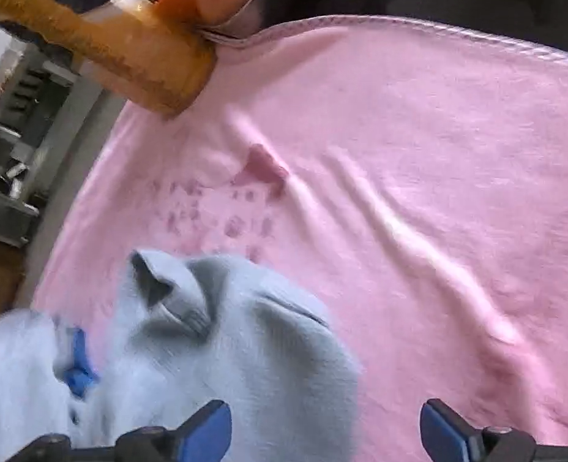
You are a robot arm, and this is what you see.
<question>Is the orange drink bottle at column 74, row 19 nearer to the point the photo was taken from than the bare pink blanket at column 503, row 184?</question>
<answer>No</answer>
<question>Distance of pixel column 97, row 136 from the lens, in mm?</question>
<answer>1897</answer>
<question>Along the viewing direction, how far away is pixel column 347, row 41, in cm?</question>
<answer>28</answer>
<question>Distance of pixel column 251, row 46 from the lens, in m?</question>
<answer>0.35</answer>
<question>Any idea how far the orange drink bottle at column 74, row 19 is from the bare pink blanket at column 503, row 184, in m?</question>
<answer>0.33</answer>
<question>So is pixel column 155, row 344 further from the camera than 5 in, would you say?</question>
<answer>Yes</answer>
